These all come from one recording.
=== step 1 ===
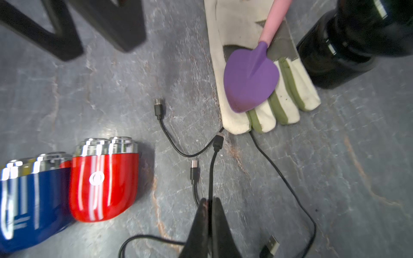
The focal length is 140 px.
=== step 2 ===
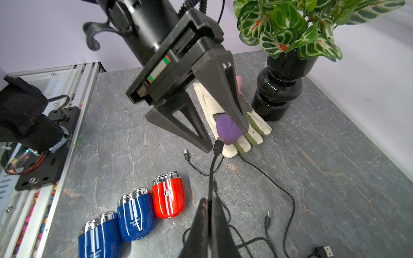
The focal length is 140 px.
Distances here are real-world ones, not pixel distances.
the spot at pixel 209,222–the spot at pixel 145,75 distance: 0.11 meters
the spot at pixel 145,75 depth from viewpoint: 0.12 meters
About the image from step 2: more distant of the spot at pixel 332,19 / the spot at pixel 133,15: the spot at pixel 332,19
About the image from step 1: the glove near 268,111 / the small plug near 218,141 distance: 0.07 meters
